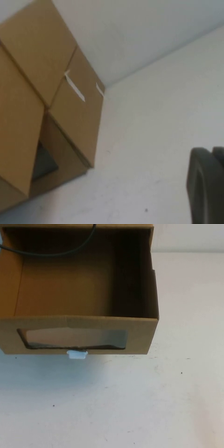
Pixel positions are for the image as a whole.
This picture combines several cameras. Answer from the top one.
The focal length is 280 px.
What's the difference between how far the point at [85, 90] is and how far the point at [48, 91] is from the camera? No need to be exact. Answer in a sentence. The distance from the camera to the point at [85, 90] exceeds that to the point at [48, 91] by 175 millimetres.
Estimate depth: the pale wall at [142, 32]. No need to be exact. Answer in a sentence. Relative to the camera, the pale wall at [142, 32] sits at a depth of 758 millimetres.
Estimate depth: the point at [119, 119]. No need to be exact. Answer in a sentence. In camera coordinates, the point at [119, 119] has a depth of 639 millimetres.
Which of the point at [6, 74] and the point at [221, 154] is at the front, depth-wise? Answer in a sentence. Of the point at [6, 74] and the point at [221, 154], the one in front from the camera's view is the point at [221, 154].
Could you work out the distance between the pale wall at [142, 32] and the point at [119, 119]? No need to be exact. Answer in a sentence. The actual distance between the pale wall at [142, 32] and the point at [119, 119] is close to 265 millimetres.
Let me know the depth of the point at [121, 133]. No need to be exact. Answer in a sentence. Along the camera's viewing axis, the point at [121, 133] is 587 millimetres out.
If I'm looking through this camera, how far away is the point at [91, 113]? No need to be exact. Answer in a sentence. In camera coordinates, the point at [91, 113] has a depth of 656 millimetres.
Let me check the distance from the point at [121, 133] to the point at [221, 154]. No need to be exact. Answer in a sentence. As the crow flies, the point at [121, 133] to the point at [221, 154] is 481 millimetres.
